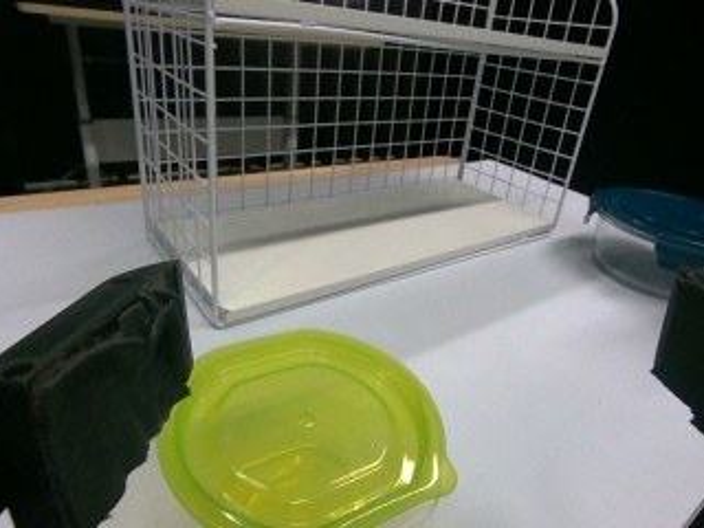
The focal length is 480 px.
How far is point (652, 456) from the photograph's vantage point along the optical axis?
260 mm

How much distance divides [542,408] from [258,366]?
0.180 metres

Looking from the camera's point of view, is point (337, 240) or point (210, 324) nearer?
point (210, 324)

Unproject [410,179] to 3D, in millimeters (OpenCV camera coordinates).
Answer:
(83, -118, 665)

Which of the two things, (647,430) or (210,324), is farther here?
(210,324)

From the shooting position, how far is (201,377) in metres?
0.201

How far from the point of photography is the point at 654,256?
417 millimetres

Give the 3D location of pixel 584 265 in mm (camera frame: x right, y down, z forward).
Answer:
(239, 1, 477)

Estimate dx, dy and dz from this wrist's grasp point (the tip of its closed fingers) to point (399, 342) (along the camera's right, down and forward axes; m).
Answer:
(0.018, 0.047, 0.221)

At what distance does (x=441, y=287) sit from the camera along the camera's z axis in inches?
16.10

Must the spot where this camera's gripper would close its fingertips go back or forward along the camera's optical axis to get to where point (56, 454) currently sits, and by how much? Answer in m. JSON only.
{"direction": "back", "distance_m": 0.053}

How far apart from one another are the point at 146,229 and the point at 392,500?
367 millimetres

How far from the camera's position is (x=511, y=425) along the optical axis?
27.3cm

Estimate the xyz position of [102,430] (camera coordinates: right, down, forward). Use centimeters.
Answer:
(-3.4, 2.3, 6.8)

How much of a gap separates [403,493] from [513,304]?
0.883 ft

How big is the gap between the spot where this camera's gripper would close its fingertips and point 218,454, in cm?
10.2

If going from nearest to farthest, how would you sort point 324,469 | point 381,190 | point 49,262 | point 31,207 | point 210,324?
point 324,469 → point 210,324 → point 49,262 → point 31,207 → point 381,190

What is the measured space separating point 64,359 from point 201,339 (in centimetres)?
26.2

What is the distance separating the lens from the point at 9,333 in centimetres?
30.6

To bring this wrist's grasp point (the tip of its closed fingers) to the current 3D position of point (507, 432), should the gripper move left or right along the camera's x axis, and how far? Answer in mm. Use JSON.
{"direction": "right", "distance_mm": 73}

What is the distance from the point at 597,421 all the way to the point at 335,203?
0.330 metres

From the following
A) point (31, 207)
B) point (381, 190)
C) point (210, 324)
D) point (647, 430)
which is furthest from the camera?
point (381, 190)

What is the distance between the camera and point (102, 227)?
1.468 ft

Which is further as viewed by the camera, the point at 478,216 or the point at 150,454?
the point at 478,216

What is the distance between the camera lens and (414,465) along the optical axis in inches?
6.64

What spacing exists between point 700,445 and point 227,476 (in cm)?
27.3

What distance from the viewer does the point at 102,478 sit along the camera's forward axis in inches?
2.67
